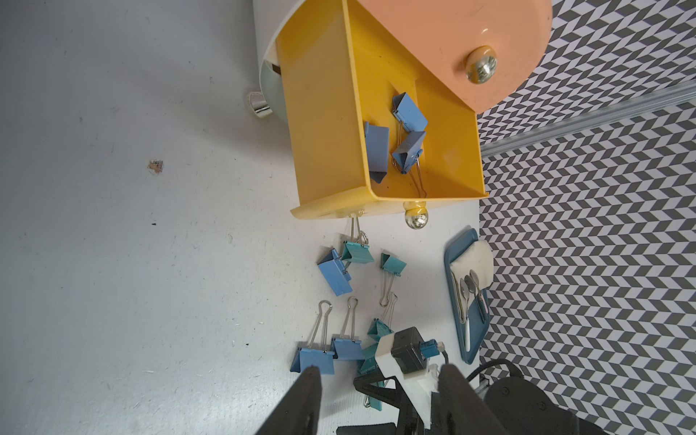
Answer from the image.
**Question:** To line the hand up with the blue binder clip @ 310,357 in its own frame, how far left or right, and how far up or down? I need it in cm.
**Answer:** left by 6.9 cm; down by 16.7 cm

